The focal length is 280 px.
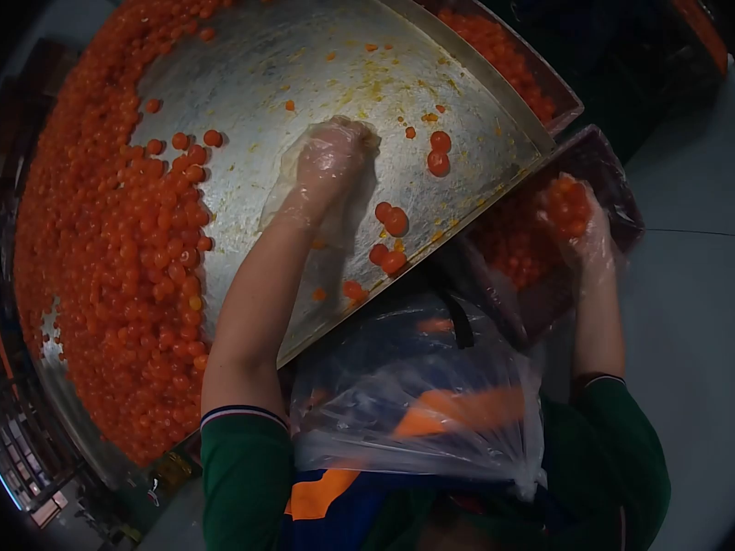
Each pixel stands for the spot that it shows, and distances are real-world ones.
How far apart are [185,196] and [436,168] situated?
0.384 m

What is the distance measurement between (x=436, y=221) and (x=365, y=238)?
0.317 ft

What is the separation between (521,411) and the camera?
0.164 meters

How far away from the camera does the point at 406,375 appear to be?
0.765 ft

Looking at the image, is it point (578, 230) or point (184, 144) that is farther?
point (184, 144)

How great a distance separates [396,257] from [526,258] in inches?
18.31

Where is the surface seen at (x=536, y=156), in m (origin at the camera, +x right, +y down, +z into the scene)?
(0.245, -0.175, 0.331)

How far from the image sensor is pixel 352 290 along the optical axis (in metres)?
0.381

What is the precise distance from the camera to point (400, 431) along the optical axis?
0.178 meters

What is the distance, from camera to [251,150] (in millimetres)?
371

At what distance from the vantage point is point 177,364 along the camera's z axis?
1.297 feet

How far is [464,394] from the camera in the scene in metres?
0.195

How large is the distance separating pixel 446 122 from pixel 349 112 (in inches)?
5.37

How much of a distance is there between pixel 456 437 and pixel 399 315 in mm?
260

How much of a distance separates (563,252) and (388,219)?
0.260m

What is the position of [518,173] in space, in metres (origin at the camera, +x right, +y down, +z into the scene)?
(0.213, -0.146, 0.340)

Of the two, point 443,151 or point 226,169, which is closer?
point 443,151

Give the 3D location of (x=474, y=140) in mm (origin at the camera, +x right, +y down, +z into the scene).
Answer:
(148, -189, 340)

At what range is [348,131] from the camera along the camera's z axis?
11.28 inches

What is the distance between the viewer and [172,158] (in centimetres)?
38.2

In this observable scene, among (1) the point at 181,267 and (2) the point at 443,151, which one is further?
(1) the point at 181,267
